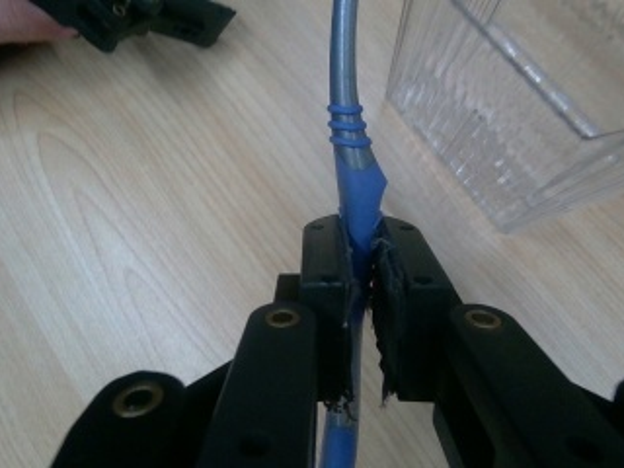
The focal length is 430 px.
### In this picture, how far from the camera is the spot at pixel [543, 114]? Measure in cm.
13.3 centimeters.

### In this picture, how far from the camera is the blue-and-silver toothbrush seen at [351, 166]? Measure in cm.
9.6 centimeters.

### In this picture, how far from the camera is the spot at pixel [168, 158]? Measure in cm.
21.7 centimeters.

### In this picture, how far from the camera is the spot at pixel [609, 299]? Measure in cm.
20.0 centimeters.

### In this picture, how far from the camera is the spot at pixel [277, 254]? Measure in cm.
20.5 centimeters.

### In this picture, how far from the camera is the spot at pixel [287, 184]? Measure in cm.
21.3 centimeters.

